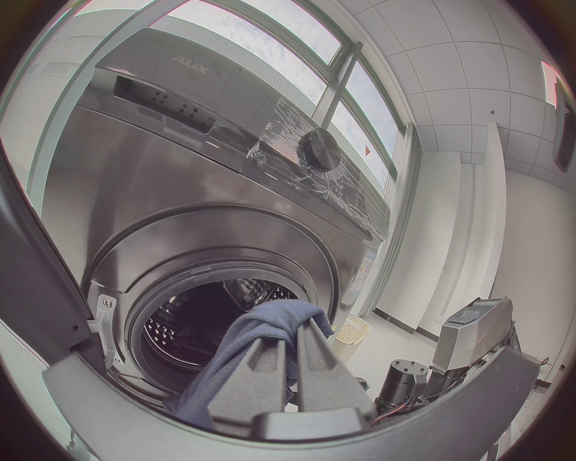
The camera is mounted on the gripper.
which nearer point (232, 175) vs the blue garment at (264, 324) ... blue garment at (264, 324)
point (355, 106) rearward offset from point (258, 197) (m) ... 1.022
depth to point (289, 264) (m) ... 0.231
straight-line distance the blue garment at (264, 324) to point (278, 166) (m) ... 0.156
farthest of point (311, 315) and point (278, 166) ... point (278, 166)
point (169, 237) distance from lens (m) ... 0.136
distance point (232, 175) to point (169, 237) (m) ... 0.092
